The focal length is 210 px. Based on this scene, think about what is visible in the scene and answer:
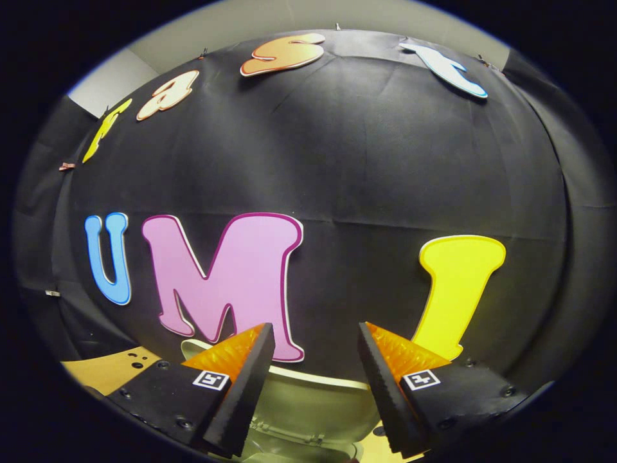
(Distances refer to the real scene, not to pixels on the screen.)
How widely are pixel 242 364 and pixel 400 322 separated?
25.3 cm

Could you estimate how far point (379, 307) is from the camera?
25.7 centimetres

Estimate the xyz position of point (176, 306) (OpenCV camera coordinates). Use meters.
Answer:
(-0.267, 0.166, 0.324)

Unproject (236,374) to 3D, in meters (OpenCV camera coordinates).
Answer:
(-0.035, 0.076, 0.070)

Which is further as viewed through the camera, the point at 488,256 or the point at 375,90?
the point at 375,90

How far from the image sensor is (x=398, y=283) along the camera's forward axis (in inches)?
9.83

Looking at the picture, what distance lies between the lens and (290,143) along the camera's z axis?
0.919ft

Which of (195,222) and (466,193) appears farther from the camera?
(195,222)

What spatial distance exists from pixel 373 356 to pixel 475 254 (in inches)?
9.72

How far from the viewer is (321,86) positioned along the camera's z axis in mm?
272

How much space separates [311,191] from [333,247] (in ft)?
0.290

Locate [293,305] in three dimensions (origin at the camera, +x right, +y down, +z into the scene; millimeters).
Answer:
(-22, 121, 279)

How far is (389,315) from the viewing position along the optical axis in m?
0.255

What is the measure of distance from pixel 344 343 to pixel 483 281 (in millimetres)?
246

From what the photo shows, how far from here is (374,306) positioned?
25.8cm

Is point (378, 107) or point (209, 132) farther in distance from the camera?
point (209, 132)

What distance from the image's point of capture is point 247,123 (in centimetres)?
29.7

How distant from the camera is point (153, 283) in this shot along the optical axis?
33.4 cm

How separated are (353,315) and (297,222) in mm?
168

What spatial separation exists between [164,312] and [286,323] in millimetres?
291

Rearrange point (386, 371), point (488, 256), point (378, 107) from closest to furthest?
point (386, 371)
point (488, 256)
point (378, 107)

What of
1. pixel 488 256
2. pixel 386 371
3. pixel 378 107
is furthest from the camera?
pixel 378 107

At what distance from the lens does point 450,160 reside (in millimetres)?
234
